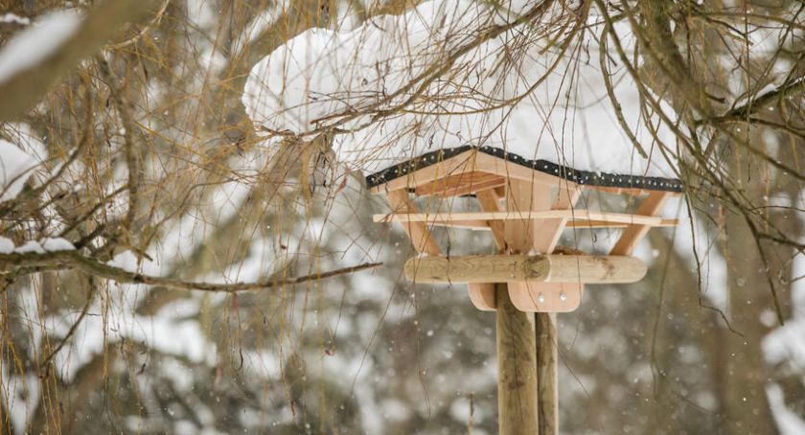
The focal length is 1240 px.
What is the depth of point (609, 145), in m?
2.253
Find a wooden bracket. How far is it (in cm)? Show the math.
Position in the image: (413, 227)
Opposite edges: (394, 191), (432, 254)
Span in pixels = √((432 − 394)² + (254 − 191)²) = 74 px
True span ≈ 15.0 cm
Distance = focal length × true span / span in pixels = 1240 × 15.0 / 74 = 251.4 cm
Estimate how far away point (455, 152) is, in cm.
215.6
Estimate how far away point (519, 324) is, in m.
2.591
